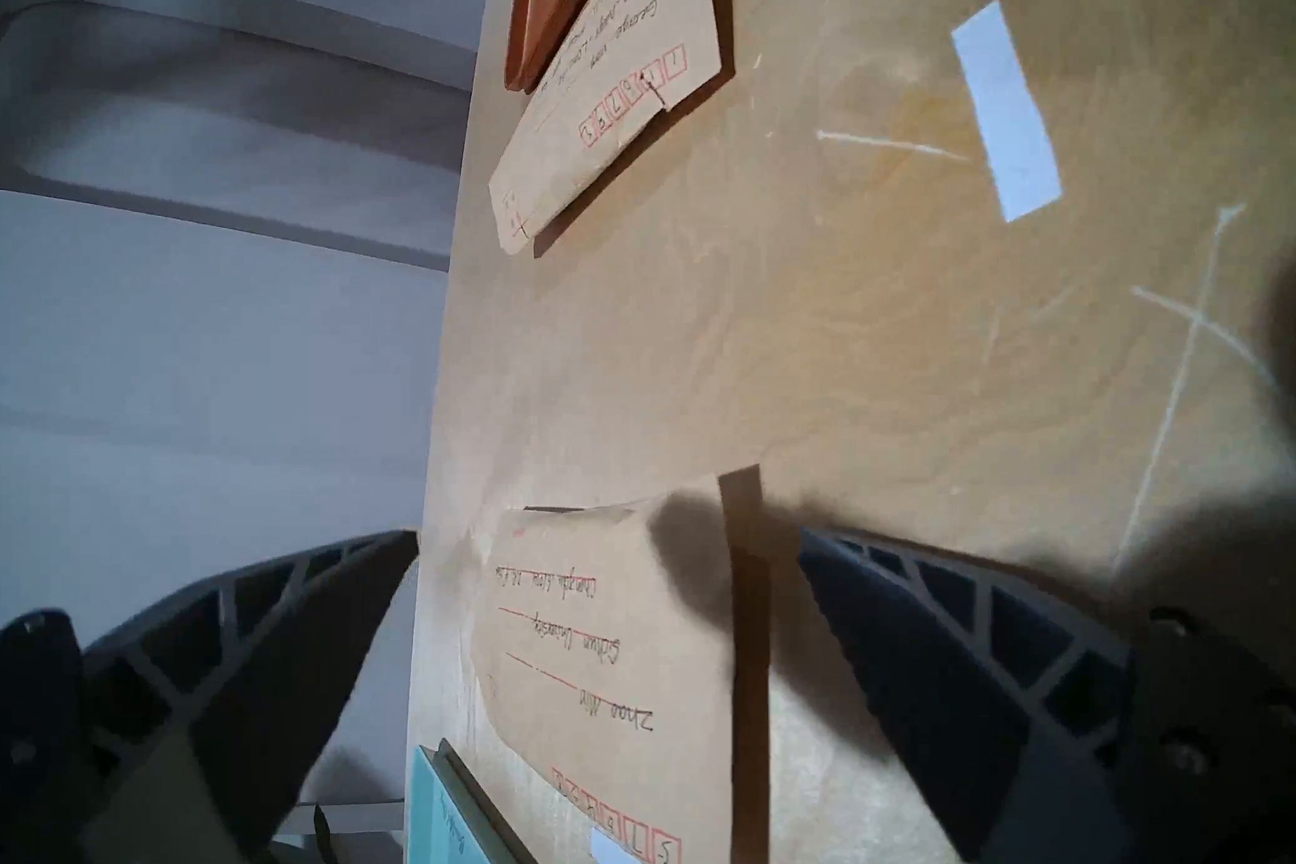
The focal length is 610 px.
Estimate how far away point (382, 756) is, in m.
1.33
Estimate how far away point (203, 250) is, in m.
1.31
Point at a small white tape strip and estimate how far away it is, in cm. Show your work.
Location: (1014, 136)
Opposite edges: (977, 118), (1034, 102)
Size in pixels = √((1034 − 977)² + (118 − 102)²) = 59 px
True size ≈ 1.0 cm
Depth = focal length × true size / size in pixels = 610 × 1.0 / 59 = 10.3 cm
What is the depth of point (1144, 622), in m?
0.07
